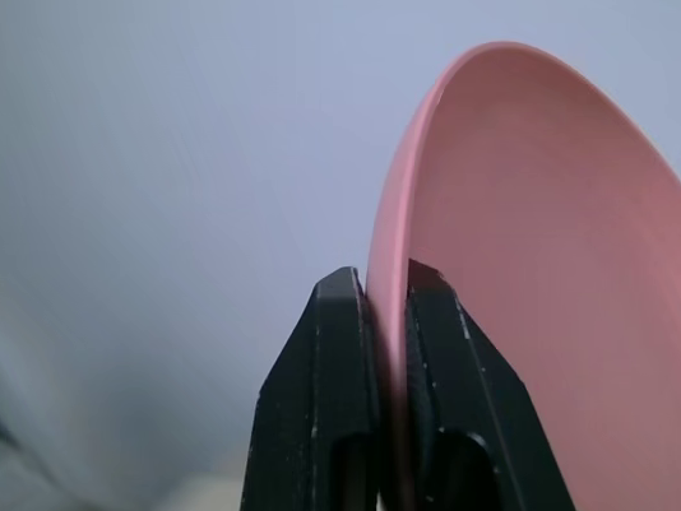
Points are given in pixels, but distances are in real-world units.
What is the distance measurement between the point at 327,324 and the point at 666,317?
0.616 ft

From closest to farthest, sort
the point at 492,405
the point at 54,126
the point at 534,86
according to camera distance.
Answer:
the point at 492,405, the point at 534,86, the point at 54,126

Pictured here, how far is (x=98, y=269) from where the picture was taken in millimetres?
887

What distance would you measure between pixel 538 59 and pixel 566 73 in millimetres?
19

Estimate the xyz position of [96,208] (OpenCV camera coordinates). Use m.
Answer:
(-0.411, -0.080, 0.836)

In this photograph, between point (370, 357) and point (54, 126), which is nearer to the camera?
point (370, 357)

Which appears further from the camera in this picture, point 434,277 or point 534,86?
point 534,86

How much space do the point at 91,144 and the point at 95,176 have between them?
5.2 centimetres

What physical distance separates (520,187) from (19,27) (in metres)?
0.916

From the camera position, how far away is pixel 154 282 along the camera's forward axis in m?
0.841

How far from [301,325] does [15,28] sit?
961 mm

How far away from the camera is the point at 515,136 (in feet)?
0.526

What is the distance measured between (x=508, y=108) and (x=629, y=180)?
0.082 m

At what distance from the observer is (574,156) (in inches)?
7.31

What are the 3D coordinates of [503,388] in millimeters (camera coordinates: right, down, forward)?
(21, 17, 66)

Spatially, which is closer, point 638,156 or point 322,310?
point 322,310

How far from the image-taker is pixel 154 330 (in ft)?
2.907

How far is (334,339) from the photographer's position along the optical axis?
69 mm

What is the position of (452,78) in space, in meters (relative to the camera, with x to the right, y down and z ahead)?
(0.024, -0.039, 0.110)

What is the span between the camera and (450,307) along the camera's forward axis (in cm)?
7.5

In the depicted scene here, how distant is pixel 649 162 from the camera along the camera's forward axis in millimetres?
202

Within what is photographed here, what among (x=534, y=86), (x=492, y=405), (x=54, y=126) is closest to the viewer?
(x=492, y=405)

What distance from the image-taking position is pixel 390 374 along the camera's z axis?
7.2 cm
